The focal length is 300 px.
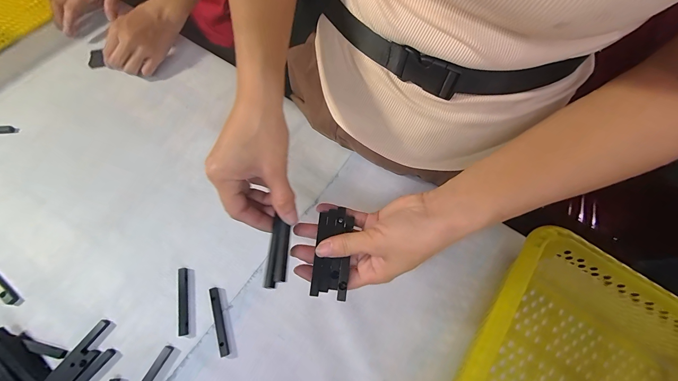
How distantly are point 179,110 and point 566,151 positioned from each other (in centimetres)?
48.7

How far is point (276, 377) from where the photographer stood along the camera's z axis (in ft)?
1.080

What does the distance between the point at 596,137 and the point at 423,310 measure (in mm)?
248

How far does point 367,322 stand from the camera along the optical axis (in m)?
0.345

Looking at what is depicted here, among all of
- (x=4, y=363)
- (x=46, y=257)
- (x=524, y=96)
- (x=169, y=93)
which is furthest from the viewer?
(x=169, y=93)

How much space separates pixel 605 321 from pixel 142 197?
23.83 inches

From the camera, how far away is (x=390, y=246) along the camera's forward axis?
9.42 inches

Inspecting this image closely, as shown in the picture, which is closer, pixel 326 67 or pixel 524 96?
pixel 524 96

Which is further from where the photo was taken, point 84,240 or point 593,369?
point 84,240

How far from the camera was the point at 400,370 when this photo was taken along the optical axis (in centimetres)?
33.4

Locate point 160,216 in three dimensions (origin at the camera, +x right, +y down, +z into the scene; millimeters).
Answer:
(-235, 35, 393)

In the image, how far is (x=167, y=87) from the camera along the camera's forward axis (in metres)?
0.471

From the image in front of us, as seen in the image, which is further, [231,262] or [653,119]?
[231,262]

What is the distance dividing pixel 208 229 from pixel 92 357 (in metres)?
0.176

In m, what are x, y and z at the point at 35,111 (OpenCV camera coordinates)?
(-0.448, -0.117, 0.441)

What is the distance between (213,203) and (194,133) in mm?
120

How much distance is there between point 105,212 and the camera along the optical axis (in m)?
0.394

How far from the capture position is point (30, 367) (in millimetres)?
317

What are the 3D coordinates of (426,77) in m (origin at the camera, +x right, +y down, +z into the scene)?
(0.075, -0.096, 0.255)

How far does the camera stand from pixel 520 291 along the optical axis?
0.291 m

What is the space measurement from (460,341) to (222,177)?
12.64 inches

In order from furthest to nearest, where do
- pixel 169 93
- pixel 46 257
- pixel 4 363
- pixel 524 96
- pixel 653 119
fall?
pixel 169 93 → pixel 46 257 → pixel 4 363 → pixel 524 96 → pixel 653 119

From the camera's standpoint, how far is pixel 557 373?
342 millimetres
